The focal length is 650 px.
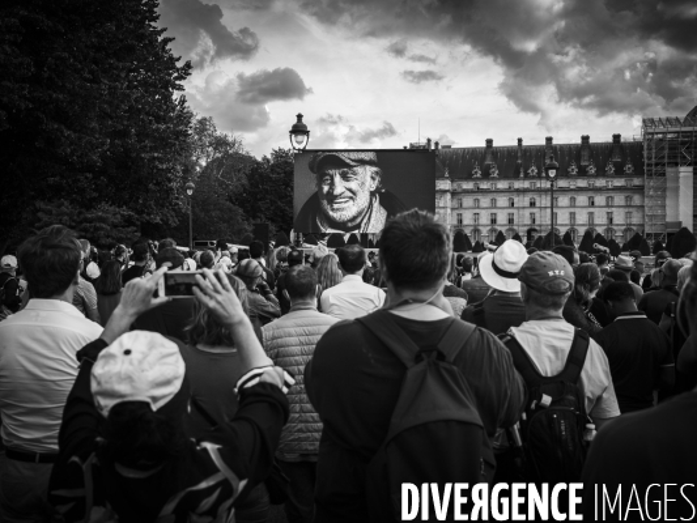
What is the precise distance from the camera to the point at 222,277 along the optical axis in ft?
7.98

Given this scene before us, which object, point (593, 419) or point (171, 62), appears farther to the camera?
point (171, 62)

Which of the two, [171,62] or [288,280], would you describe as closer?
[288,280]

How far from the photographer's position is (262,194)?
220 ft

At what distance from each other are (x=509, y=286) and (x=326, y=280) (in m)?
2.45

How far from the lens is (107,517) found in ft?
6.68

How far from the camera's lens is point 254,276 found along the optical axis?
21.5 feet

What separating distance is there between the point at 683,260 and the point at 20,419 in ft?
19.7

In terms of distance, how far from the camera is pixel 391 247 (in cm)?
258

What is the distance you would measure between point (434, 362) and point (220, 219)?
180ft

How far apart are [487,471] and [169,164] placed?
90.4 feet

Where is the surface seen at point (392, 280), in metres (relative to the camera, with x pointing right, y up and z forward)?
(0.18, -0.08, 2.58)

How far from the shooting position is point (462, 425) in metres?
2.20

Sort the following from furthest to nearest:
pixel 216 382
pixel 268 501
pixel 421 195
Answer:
pixel 421 195
pixel 268 501
pixel 216 382

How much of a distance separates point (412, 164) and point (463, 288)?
19.1m

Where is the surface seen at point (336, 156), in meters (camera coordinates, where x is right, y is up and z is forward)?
(-0.49, 4.43, 27.36)

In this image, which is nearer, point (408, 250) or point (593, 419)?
point (408, 250)

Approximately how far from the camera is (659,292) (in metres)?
6.73

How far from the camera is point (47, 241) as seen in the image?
336 cm

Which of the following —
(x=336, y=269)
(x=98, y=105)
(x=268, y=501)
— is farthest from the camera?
(x=98, y=105)

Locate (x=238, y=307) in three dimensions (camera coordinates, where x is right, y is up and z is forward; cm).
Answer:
(-41, -17, 240)

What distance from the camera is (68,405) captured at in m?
2.28

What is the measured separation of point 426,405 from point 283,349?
222 cm
